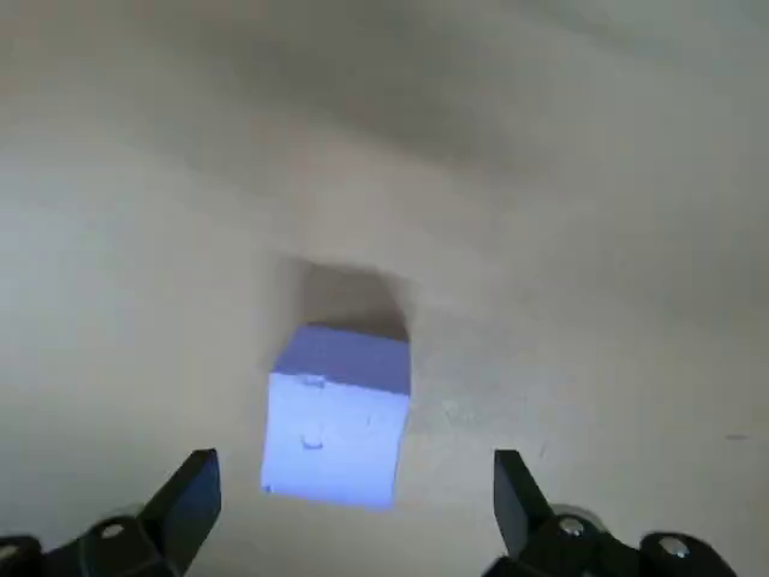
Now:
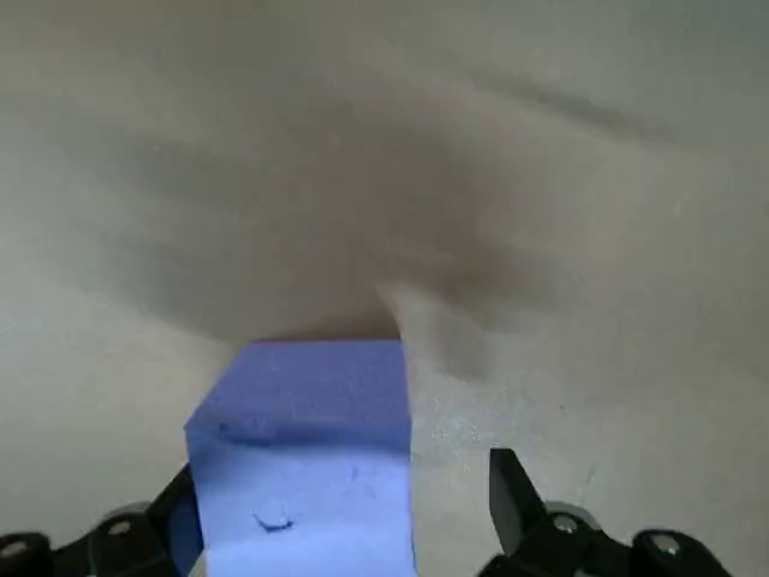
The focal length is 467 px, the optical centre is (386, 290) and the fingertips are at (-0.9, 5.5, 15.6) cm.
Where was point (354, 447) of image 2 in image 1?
[369, 404]
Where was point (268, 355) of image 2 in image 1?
[320, 334]
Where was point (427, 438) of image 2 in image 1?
[420, 411]
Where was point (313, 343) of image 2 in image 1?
[350, 333]
